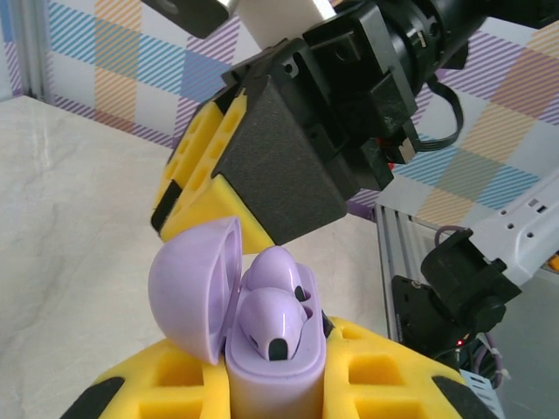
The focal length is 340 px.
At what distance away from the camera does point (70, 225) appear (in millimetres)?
422

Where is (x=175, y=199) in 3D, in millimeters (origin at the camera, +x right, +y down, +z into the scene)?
(-42, -5, 145)

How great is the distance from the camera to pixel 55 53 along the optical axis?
2.189 ft

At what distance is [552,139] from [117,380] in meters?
0.747

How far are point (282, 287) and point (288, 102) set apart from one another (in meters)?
0.071

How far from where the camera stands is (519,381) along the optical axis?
434mm

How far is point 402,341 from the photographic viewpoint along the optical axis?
0.425m

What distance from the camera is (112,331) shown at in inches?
13.01

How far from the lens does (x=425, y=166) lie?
0.649 meters

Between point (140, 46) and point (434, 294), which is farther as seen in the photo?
point (140, 46)

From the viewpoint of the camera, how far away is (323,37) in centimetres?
12.4

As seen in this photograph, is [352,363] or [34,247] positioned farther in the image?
[34,247]

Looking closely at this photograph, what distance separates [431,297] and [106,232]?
0.408 m

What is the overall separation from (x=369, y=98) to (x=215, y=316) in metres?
0.088

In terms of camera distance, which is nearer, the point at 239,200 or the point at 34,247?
the point at 239,200

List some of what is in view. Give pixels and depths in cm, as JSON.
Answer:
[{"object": "lilac charging case", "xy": [272, 384], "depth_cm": 5.9}]

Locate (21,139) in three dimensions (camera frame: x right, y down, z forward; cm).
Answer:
(-39.7, -11.2, 53.2)

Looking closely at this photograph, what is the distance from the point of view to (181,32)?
607mm
